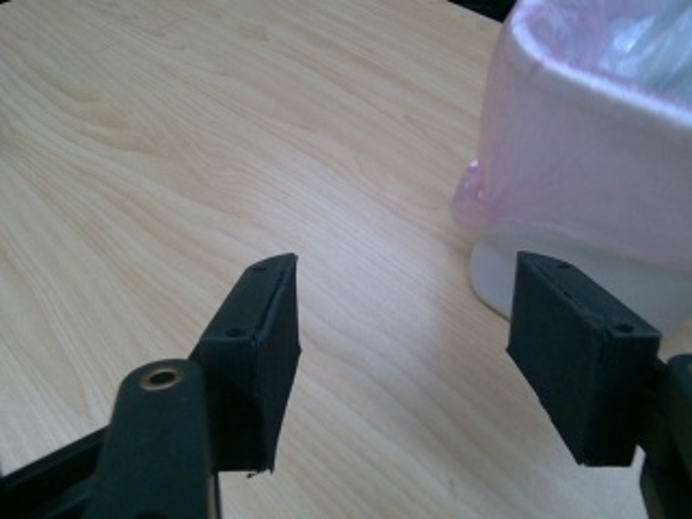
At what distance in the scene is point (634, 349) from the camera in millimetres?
68

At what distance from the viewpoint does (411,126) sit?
37.1cm

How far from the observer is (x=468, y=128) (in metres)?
0.368

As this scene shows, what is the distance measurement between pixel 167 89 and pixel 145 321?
22.7cm

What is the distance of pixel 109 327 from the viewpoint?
272 mm

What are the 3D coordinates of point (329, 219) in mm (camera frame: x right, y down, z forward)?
(-10, -27, 316)

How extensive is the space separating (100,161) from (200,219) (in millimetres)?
102

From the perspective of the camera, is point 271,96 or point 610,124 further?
point 271,96

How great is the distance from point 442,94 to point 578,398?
14.28 inches

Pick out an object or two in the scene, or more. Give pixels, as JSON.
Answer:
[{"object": "bin", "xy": [656, 184]}]

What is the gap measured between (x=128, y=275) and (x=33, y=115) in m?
0.199

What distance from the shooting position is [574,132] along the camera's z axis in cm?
15.8

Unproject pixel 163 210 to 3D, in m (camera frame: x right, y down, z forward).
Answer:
(-0.123, -0.033, 0.324)

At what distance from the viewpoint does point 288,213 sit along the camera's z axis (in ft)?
1.051

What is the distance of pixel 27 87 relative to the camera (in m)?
0.413

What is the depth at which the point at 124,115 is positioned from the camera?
1.268ft

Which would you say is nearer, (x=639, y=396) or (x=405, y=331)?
(x=639, y=396)

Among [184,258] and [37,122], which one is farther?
[37,122]
